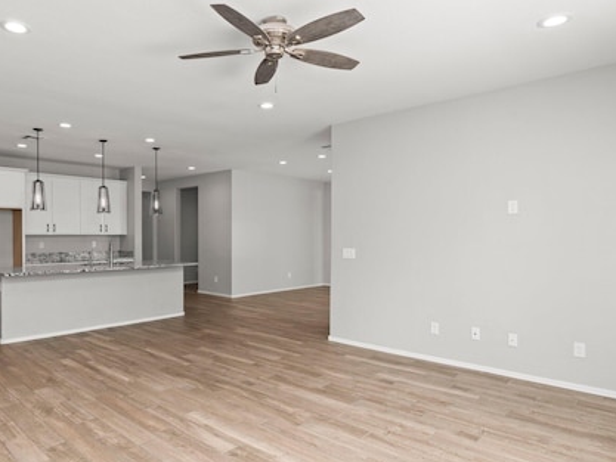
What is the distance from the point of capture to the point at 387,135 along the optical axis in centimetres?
501

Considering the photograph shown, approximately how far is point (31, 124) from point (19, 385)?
315 centimetres

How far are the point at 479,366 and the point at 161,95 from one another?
13.5ft

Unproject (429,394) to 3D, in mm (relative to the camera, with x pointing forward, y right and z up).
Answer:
(3728, 987, -1383)

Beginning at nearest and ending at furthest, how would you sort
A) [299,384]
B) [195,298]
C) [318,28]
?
[318,28]
[299,384]
[195,298]

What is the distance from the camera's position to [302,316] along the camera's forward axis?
698cm

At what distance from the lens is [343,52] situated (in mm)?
3296

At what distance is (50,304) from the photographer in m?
5.09

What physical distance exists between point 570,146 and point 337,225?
7.86 ft

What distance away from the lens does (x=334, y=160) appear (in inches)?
212

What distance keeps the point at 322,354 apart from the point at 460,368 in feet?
4.51

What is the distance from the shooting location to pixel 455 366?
453 centimetres

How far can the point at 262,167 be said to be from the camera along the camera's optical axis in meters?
8.77

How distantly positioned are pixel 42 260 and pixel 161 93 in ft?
16.2

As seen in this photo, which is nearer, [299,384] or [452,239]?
[299,384]

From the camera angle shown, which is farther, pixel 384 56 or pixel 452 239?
pixel 452 239

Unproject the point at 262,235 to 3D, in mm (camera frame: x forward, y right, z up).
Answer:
(9363, -1058, -105)

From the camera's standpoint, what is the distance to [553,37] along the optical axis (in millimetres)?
3279

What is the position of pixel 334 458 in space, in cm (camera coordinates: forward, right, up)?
(257, 15, -137)

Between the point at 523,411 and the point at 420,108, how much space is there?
3.03 metres

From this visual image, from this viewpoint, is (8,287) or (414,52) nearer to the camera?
(414,52)

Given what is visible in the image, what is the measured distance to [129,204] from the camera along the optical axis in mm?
8105

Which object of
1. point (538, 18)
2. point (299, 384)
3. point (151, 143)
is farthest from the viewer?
point (151, 143)
